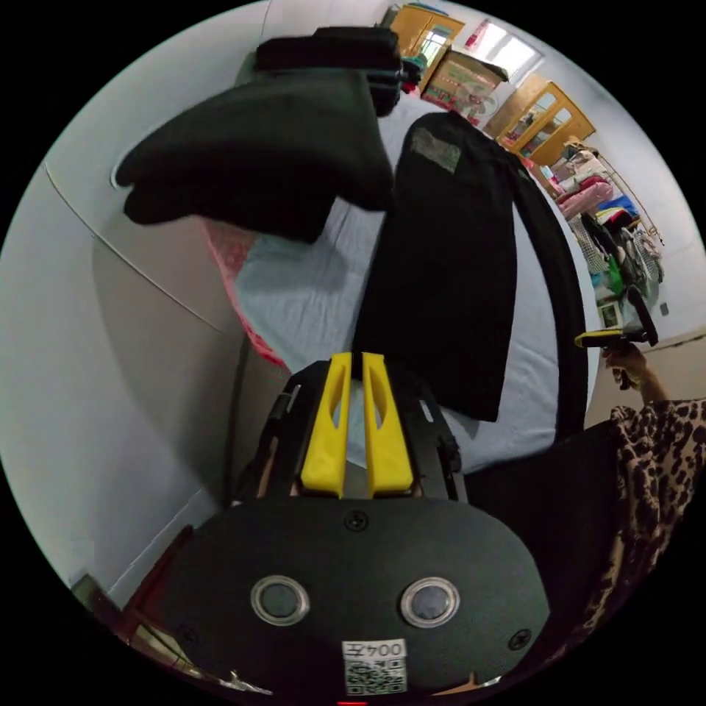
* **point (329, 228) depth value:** 8.8 inches
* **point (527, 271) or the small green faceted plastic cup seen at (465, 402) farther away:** no small green faceted plastic cup visible
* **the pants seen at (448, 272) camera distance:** 10.0 inches
